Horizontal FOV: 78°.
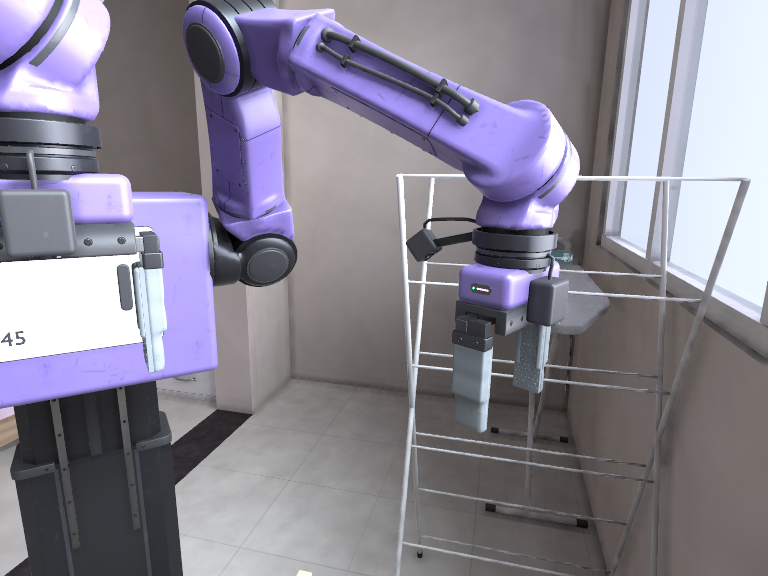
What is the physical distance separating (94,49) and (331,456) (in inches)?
86.39

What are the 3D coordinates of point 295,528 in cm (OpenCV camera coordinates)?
(-33.2, 90.2, 178.9)

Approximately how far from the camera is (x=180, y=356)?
64.1cm

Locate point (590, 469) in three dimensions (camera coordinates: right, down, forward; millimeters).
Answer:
(863, 758, 1993)

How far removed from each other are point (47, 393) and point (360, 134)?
2.35m

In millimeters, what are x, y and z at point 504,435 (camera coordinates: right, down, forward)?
(623, 763, 2466)

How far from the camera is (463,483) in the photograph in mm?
2069

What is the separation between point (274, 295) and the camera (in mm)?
2826

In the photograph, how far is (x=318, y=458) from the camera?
7.346 ft

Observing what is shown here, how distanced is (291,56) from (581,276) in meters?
1.92

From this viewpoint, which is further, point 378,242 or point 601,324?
point 378,242

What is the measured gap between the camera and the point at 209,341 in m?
0.66

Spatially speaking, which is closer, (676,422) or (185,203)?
(185,203)

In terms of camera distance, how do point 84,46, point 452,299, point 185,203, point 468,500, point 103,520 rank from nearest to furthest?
point 84,46 < point 185,203 < point 103,520 < point 468,500 < point 452,299

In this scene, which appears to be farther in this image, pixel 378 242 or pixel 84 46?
pixel 378 242

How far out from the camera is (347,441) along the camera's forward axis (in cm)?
238.8

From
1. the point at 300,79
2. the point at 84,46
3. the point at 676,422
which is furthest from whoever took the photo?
the point at 676,422

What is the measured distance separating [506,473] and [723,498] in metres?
1.36

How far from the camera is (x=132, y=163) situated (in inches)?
121.45

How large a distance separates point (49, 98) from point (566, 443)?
2.56 metres

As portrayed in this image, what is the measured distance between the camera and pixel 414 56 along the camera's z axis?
2.53 metres

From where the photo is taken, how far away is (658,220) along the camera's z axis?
1.43 metres

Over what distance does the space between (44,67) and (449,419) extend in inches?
101.07
